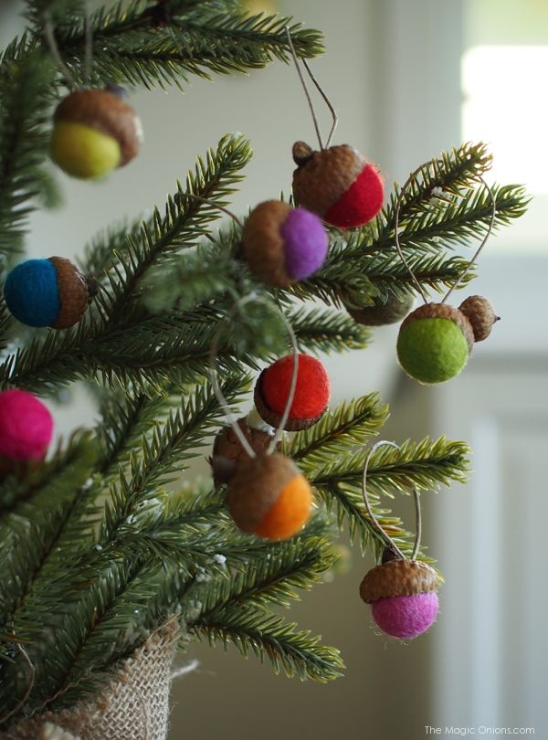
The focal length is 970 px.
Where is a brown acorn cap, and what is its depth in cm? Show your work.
Position in the image: (104, 118)
Opposite edges: (67, 96), (141, 141)
Apparent size = √((141 − 67)² + (141 − 96)²) = 87 px
True size ≈ 2.2 cm
Depth = focal length × true size / apparent size = 970 × 2.2 / 87 = 24.5 cm
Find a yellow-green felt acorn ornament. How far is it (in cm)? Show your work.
Position in the image: (95, 132)
Opposite edges: (61, 168), (124, 90)
Apparent size = √((124 − 61)² + (168 − 90)²) = 100 px
True size ≈ 2.5 cm
Depth = focal length × true size / apparent size = 970 × 2.5 / 100 = 24.2 cm
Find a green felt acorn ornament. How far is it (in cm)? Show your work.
Position in the image: (442, 322)
Opposite edges: (437, 383), (479, 178)
Apparent size = √((479 − 437)² + (383 − 178)²) = 209 px
True size ≈ 6.0 cm
Depth = focal length × true size / apparent size = 970 × 6.0 / 209 = 27.8 cm
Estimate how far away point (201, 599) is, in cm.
33.5
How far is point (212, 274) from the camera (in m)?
0.245
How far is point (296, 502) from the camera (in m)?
0.241
